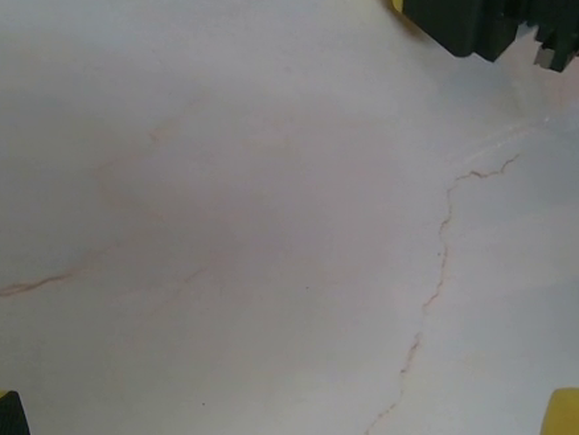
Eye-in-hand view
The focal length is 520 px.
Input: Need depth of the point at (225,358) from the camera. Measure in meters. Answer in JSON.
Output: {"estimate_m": 0.144}
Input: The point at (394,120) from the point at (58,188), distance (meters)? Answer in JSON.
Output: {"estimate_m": 0.141}
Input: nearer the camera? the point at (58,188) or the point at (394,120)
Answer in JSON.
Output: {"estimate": "point at (58,188)"}
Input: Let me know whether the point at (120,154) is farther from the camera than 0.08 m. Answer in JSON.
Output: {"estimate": true}
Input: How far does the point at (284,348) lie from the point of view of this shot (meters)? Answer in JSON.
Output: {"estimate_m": 0.156}
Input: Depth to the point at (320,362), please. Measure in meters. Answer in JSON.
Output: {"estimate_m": 0.163}
